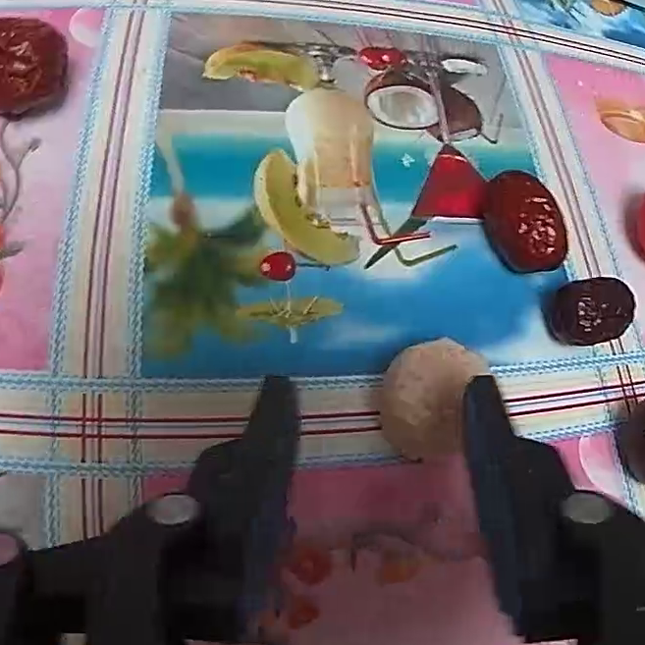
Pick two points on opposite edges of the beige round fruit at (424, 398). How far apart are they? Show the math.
Actual span ≈ 3.0 cm
Endpoints: (403, 458), (446, 337)
Span in the image = √((446 - 403)² + (458 - 337)²) = 128 px
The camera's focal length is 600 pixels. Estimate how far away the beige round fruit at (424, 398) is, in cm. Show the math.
Depth = focal length · actual span / span in the image = 600 · 3.0 / 128 = 14.1 cm
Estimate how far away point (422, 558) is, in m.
0.125
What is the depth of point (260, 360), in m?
0.140
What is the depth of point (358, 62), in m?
0.202
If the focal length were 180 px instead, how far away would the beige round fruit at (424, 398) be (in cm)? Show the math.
Depth = focal length · actual span / span in the image = 180 · 3.0 / 128 = 4.2 cm
